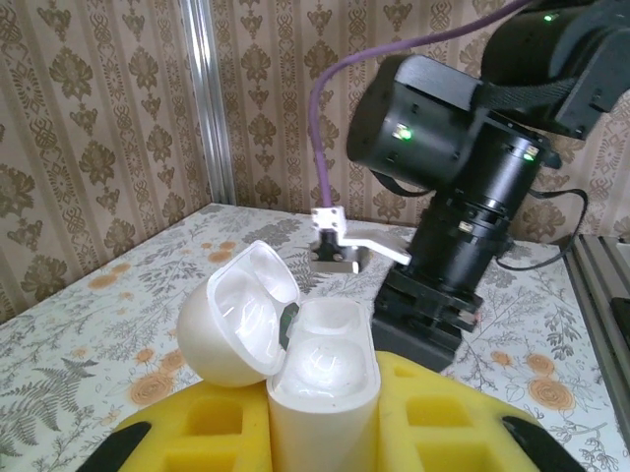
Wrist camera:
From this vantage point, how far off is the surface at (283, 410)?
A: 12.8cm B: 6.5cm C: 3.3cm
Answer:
B
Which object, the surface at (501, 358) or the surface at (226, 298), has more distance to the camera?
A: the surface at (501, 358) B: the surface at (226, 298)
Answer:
A
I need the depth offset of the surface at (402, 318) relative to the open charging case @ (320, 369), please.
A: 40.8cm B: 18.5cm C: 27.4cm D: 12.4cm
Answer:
B
